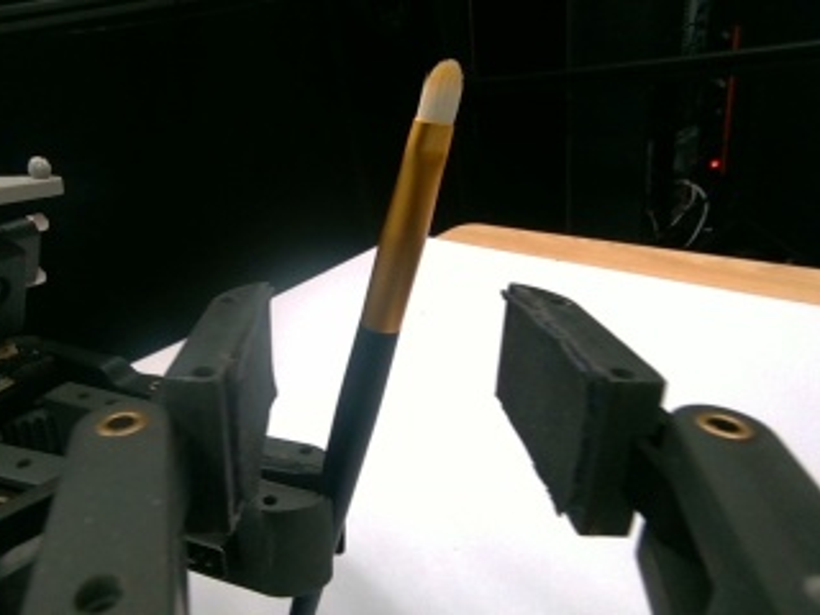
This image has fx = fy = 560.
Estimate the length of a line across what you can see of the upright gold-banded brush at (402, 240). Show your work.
True size ≈ 8.5 cm
Endpoints: (333, 498), (451, 60)
Size in pixels = √((451 - 333)² + (498 - 60)²) = 454 px
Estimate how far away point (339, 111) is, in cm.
139.5
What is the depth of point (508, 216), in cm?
159.9
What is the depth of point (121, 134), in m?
1.046
